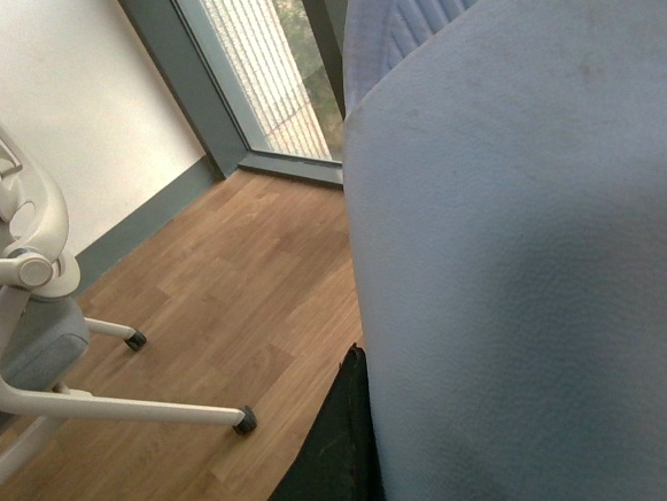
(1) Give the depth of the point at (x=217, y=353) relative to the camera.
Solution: ~0.955 metres
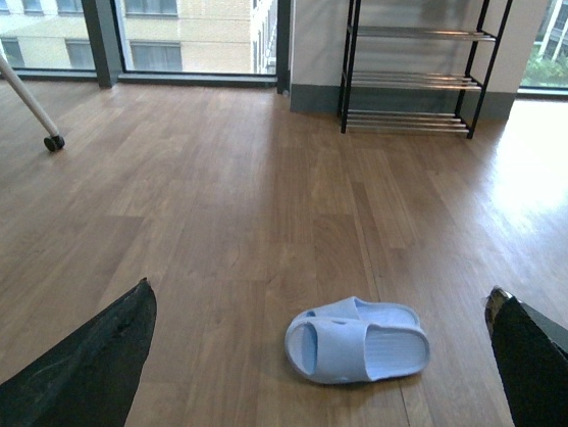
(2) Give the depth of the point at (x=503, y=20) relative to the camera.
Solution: ~1.340 metres
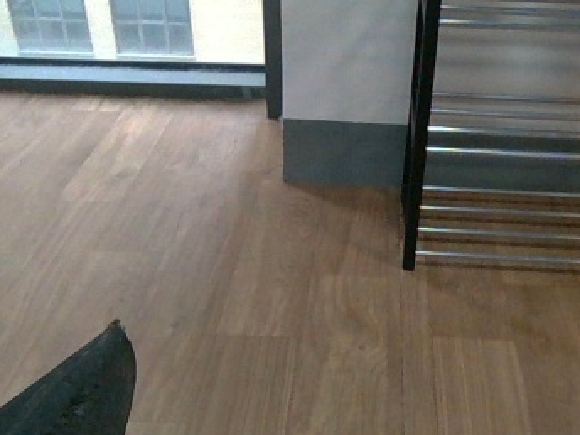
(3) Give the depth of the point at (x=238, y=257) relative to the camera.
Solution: ~0.968 metres
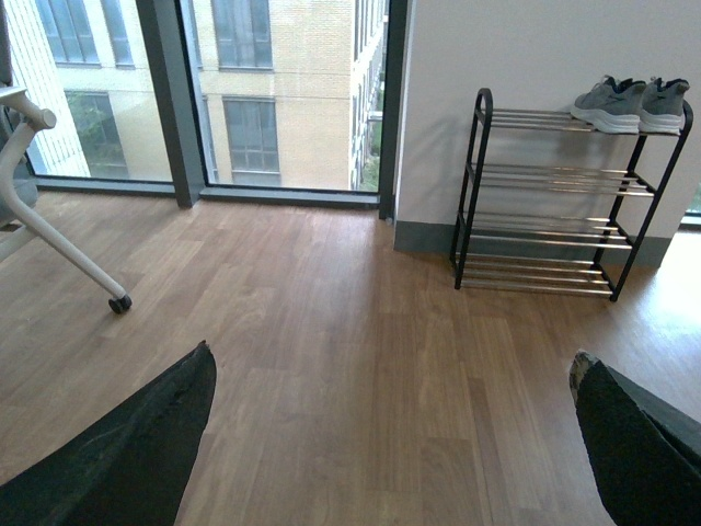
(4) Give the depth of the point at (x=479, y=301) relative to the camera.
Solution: ~1.147 metres
